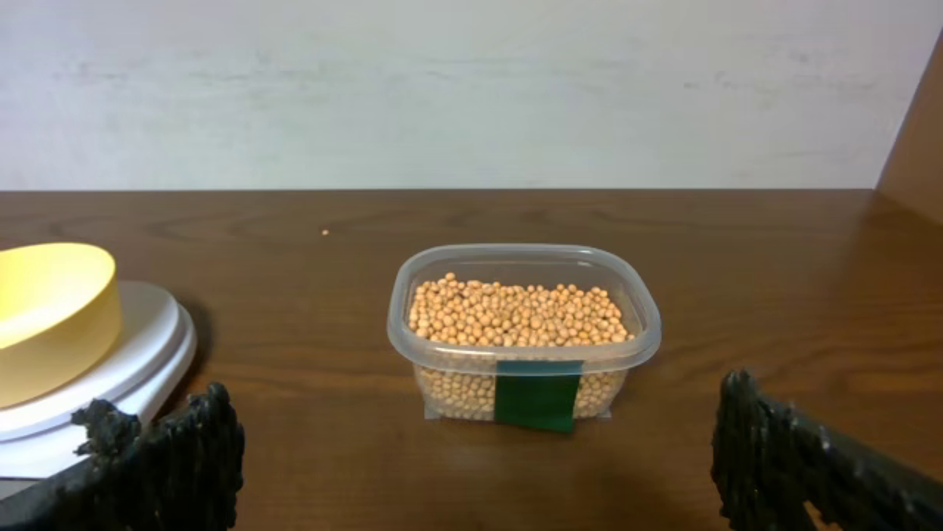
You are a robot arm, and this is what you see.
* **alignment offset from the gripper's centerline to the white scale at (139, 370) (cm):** 20.1 to the left and 10.9 down
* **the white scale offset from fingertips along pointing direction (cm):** 16.3
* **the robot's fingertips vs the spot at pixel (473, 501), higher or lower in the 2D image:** higher
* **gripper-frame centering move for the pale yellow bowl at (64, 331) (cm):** 21.9 to the left and 6.9 down
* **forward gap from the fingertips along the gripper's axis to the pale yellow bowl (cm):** 14.4
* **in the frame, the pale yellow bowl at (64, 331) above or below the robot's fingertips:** above
